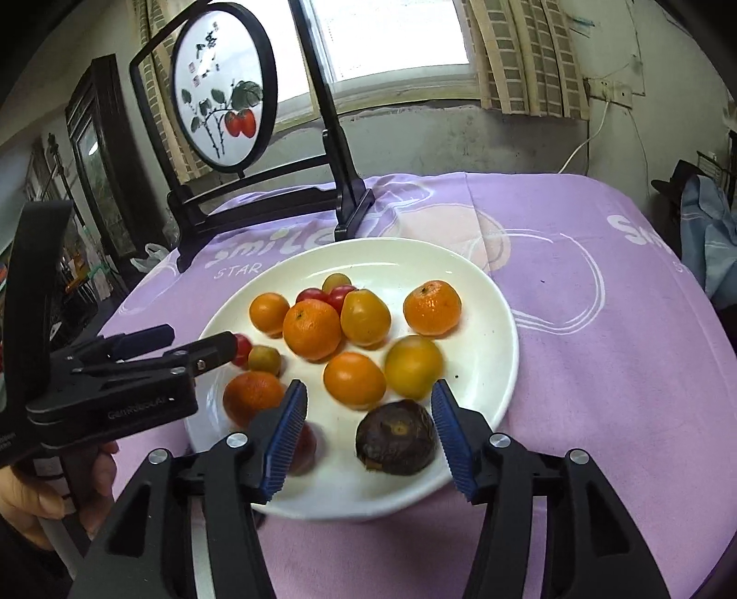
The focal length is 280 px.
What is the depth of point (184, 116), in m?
0.33
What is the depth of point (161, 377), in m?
0.09
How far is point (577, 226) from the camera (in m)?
0.26
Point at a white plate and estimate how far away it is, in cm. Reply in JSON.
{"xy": [482, 350], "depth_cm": 18.5}
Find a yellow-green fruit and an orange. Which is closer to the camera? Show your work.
Yellow-green fruit: pixel (413, 362), depth ≈ 16.1 cm
Orange: pixel (313, 335), depth ≈ 19.8 cm
Compare the depths: 16.1 < 19.8
Answer: yellow-green fruit
